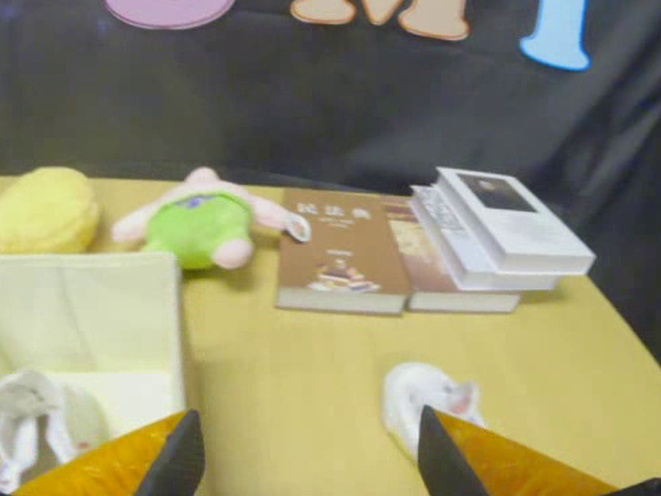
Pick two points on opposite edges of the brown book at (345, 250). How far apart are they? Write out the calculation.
True span ≈ 16.3 cm
Edge pixels: (279, 247), (398, 254)
Span in the image = √((398 - 279)² + (254 - 247)²) = 119 px
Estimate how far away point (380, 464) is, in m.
0.37
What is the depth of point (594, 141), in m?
0.88
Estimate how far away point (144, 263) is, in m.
0.32
